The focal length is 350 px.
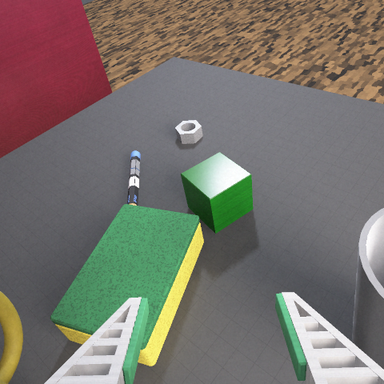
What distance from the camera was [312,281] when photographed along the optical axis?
0.239 m

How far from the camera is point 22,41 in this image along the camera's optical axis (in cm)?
60.8

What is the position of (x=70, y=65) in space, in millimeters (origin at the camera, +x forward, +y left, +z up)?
(688, 240, 250)

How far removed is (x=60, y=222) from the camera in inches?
12.64

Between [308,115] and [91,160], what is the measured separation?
0.812 ft

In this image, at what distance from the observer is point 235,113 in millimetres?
412

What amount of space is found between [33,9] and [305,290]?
0.635m

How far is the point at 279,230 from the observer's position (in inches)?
10.84

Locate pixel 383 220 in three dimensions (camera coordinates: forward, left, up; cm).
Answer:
(16.4, -9.2, -1.4)

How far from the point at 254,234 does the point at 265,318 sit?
0.070 m

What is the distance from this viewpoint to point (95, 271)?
0.235 m

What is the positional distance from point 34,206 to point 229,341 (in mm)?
233

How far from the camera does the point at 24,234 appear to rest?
31.7 centimetres

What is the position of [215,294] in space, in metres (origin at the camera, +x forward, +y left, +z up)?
(0.244, -0.017, -0.073)

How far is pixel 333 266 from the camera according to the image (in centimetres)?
24.5

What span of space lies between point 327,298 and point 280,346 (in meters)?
0.047

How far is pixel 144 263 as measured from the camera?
23.4 cm
